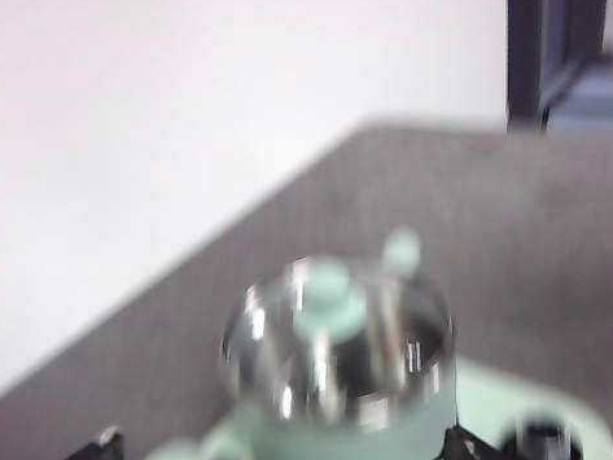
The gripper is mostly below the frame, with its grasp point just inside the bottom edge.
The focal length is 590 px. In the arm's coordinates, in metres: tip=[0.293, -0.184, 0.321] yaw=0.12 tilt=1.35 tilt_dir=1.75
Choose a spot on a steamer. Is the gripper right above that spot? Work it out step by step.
Steamer: pixel (340, 442)
Going straight down, the gripper lands: below the picture
Gap right in the picture ≈ -0.013 m
Gap up in the picture ≈ 0.160 m
Picture right, in the arm's axes = (cos(yaw), sin(yaw)) = (cos(0.12), sin(0.12)) = (0.993, 0.120)
Picture up, in the arm's axes = (-sin(yaw), cos(yaw)) = (-0.120, 0.993)
Move = gap right × picture right + gap up × picture up = -0.013 × (0.993, 0.120) + 0.160 × (-0.120, 0.993) = (-0.032, 0.157) m
New position = tip + move = (0.293, -0.184) + (-0.032, 0.157) = (0.261, -0.027) m
Length of the move = √((-0.032)² + 0.157²) = 0.160 m
Lined up (within 0.02 m)? 0.160 ≥ 0.02, so no
